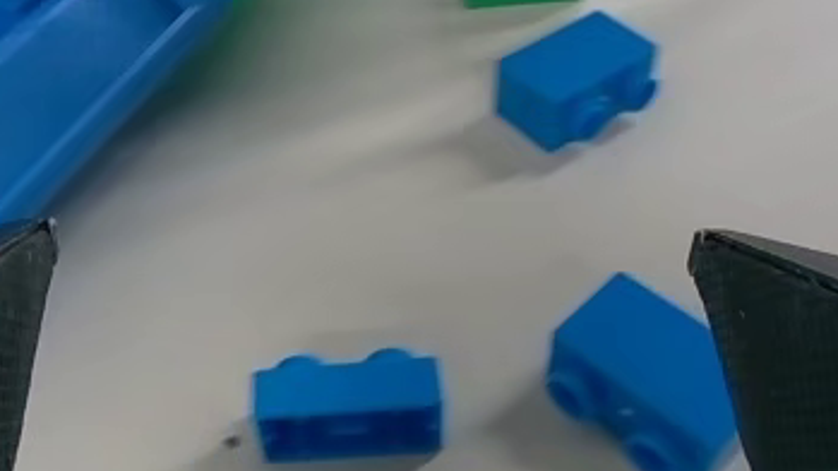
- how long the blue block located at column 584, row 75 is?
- My estimate is 3.7 centimeters.
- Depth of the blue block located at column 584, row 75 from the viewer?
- 21.3 centimeters.
